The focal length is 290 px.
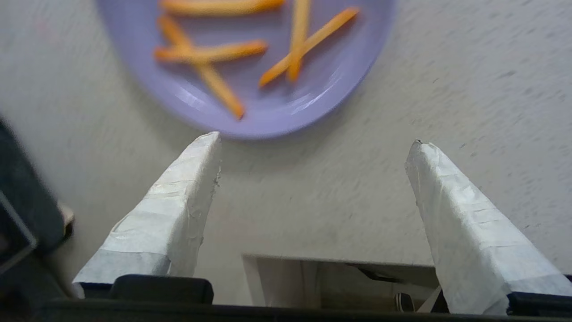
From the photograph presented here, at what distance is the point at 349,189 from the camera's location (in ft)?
0.848

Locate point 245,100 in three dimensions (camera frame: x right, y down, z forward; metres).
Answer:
(-0.034, -0.051, 0.235)

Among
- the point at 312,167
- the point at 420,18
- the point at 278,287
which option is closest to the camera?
the point at 420,18

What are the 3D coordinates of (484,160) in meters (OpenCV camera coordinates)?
(0.160, -0.002, 0.230)

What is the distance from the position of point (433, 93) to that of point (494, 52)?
4.6 centimetres

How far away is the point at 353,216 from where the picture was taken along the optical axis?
0.270m

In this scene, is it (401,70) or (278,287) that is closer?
(401,70)

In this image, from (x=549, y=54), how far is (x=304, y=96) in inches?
6.70

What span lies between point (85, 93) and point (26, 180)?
0.464 feet

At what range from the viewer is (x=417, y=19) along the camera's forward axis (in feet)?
0.645

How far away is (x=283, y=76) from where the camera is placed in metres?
0.222

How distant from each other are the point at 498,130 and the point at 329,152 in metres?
0.131

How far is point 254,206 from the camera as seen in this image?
0.280 meters

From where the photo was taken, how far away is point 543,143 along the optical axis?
0.714 ft

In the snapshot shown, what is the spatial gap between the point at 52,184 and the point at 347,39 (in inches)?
12.97

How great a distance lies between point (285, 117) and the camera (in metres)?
0.226

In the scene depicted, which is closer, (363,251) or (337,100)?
(337,100)

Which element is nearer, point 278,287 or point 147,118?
point 147,118

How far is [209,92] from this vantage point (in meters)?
0.236

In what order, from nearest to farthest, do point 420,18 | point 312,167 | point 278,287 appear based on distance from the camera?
point 420,18 → point 312,167 → point 278,287

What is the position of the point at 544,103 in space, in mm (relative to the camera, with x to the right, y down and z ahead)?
(188, -43, 206)

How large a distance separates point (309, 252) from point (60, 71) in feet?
0.928

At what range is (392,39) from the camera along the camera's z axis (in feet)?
0.668
